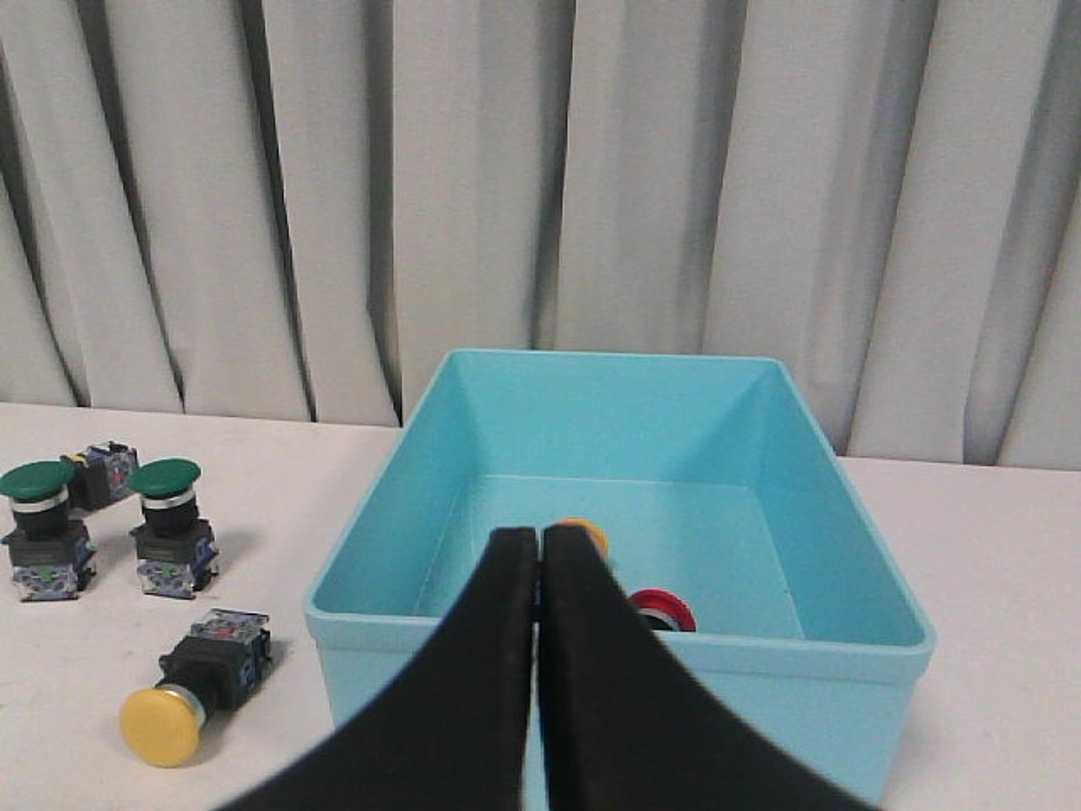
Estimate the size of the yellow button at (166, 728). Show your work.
Real size: about 3.5 cm
Edges: (120, 728), (198, 728)
Size in pixels = 198 - 120 = 78 px
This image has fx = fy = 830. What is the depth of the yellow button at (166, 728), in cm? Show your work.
Distance = focal length * real size / size in pixels = 830 * 3.5 / 78 = 37.2 cm
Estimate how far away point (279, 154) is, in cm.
62.6
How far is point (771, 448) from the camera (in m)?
0.568
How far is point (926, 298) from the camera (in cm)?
59.1
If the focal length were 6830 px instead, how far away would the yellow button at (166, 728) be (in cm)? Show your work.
Distance = focal length * real size / size in pixels = 6830 * 3.5 / 78 = 306.5 cm
